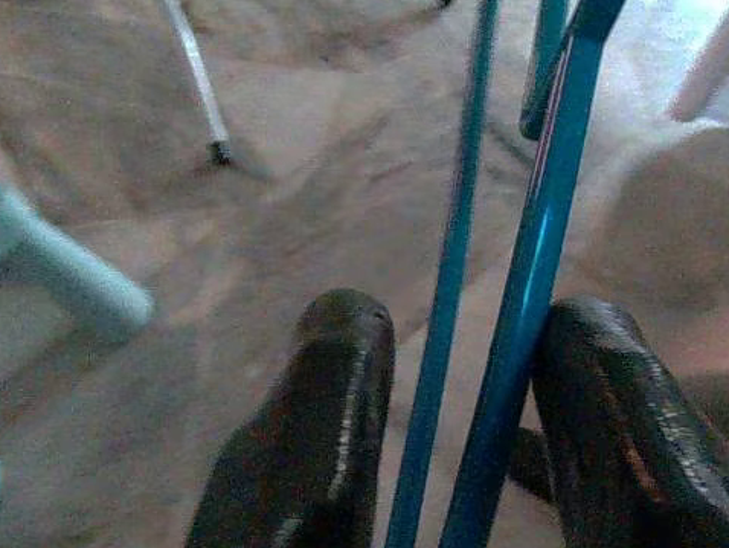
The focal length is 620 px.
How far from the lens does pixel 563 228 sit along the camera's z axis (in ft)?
0.32

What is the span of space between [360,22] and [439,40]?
138 millimetres

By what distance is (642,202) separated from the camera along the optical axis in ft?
2.95

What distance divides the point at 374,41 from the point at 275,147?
262 millimetres

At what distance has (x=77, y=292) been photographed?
745mm

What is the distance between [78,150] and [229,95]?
0.771ft

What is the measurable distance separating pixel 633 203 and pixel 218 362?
63.5 cm

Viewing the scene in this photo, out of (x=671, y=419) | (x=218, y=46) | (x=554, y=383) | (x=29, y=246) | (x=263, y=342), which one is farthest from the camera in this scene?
(x=218, y=46)

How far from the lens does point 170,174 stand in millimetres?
936

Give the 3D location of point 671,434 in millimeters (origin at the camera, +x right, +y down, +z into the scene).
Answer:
(32, 16, 61)

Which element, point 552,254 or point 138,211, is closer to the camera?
point 552,254

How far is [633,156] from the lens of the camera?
3.073 feet

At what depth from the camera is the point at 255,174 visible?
934mm

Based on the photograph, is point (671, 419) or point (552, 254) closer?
point (671, 419)

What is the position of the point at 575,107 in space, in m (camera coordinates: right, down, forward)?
(0.034, -0.027, 0.098)

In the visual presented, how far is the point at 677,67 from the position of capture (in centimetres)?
102.1

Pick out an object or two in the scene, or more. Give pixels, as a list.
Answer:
- hanger (536, 310)

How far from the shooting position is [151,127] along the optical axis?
0.97 m
